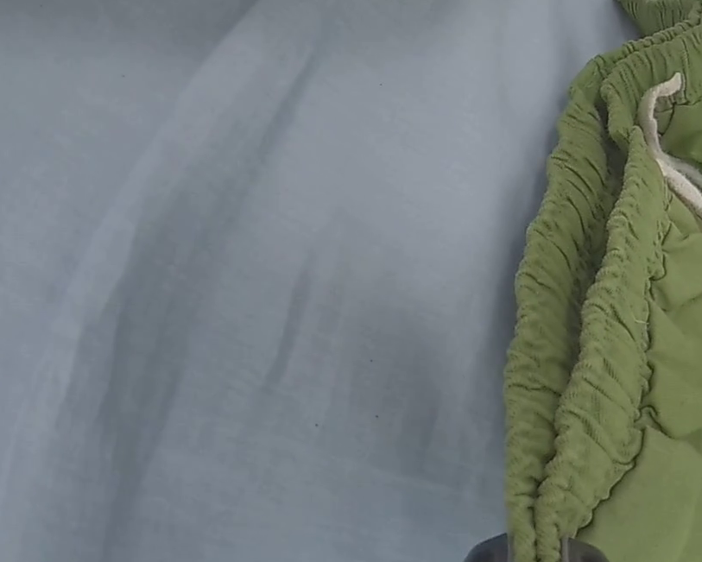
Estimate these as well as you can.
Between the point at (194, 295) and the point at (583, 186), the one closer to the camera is the point at (194, 295).
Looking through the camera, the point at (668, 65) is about 5 inches away.
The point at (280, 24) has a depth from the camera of 4 inches.
